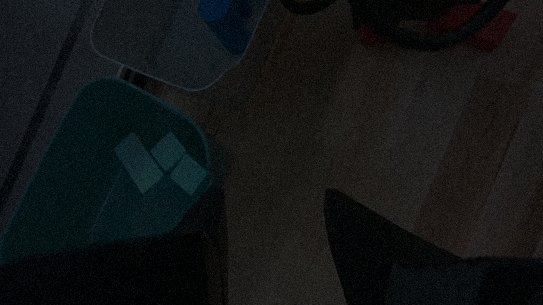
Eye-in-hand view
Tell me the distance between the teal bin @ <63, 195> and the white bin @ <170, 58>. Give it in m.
0.178 m
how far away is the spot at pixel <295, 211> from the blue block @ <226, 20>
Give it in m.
0.183 m
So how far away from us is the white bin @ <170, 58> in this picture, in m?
0.307 m
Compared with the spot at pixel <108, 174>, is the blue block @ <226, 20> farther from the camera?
no
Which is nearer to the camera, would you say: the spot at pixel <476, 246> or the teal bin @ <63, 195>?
the spot at pixel <476, 246>
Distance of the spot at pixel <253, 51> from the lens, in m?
0.242 m
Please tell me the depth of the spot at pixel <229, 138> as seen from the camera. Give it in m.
0.285 m
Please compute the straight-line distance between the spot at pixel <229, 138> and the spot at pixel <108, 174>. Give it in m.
0.143 m
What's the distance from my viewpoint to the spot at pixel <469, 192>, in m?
0.229 m
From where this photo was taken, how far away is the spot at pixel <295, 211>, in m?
0.261 m
